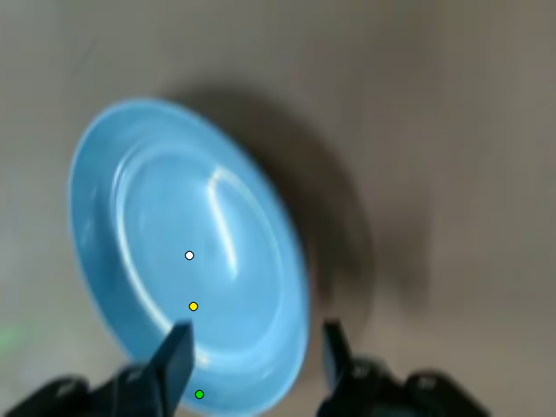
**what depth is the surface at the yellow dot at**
The surface at the yellow dot sits about 0.219m away.

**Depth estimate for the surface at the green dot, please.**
The surface at the green dot sits about 0.210m away.

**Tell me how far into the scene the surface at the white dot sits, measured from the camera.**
That's 0.210m.

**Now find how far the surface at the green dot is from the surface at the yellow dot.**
roughly 0.053m

